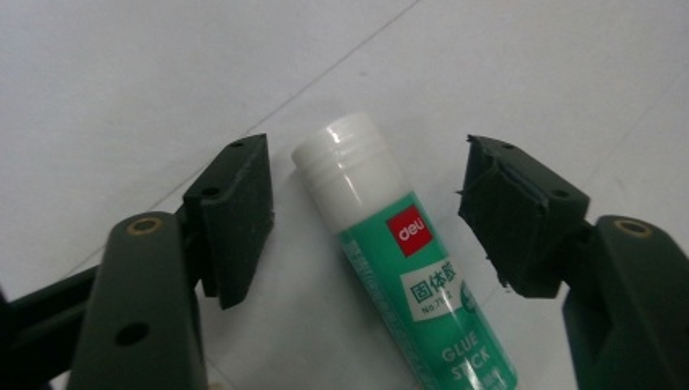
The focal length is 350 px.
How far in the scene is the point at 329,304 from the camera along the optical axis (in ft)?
0.349

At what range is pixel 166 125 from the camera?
10.6cm

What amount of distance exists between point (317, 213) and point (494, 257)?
2.05 inches

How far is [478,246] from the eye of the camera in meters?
0.117

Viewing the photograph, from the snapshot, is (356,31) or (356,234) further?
(356,31)

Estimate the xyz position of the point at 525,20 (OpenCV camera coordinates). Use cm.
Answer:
(7.0, -6.8, 13.6)

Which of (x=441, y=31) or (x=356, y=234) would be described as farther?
(x=441, y=31)

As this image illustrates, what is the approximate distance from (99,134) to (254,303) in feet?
0.219

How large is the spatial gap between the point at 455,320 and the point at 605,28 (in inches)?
5.45

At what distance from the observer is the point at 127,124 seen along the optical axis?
10.4 centimetres

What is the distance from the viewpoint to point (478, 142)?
3.69 inches

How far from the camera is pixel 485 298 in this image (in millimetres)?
115

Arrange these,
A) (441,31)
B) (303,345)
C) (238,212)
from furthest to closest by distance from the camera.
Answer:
1. (441,31)
2. (303,345)
3. (238,212)

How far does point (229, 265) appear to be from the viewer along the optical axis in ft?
0.230

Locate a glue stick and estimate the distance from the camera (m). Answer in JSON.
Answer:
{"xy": [398, 260], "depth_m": 0.087}

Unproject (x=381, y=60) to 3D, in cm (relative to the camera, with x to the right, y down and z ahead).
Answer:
(1.3, -4.6, 12.1)

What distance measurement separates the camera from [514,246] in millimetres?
77

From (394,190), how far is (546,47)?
3.87 inches
